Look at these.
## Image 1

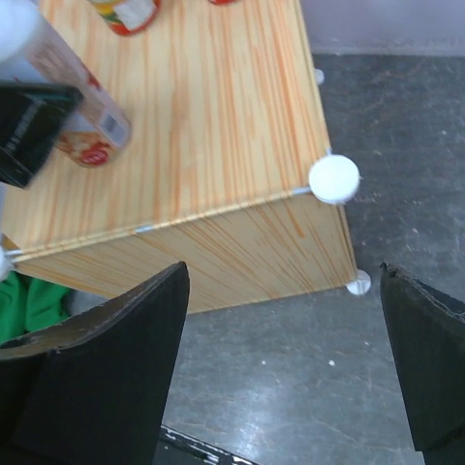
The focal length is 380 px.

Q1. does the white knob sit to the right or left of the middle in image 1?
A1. right

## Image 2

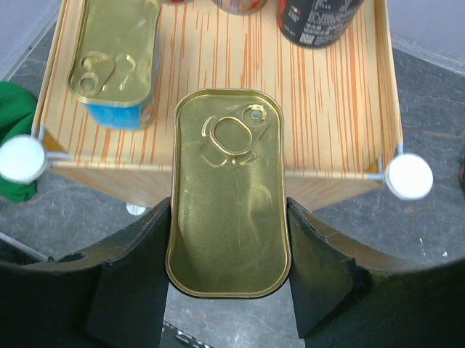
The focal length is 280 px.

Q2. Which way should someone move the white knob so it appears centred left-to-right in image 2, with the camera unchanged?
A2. left

